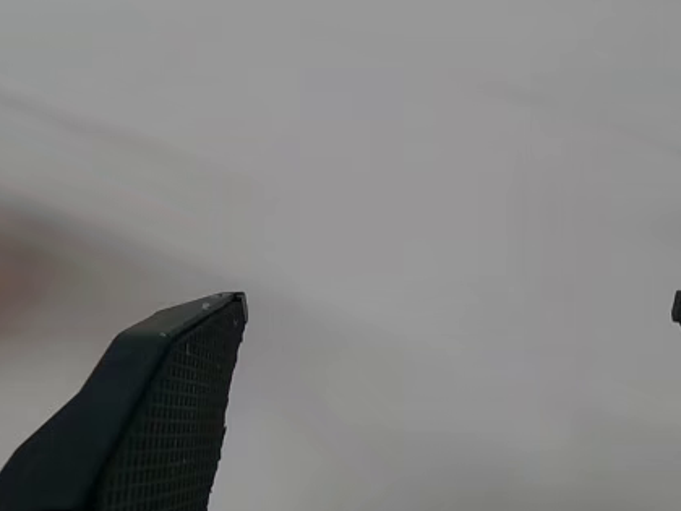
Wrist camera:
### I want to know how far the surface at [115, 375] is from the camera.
7.1 cm.

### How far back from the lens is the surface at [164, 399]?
7.3 cm.

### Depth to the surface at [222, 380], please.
9.5 cm.

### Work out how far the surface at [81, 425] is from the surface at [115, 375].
0.8 cm.

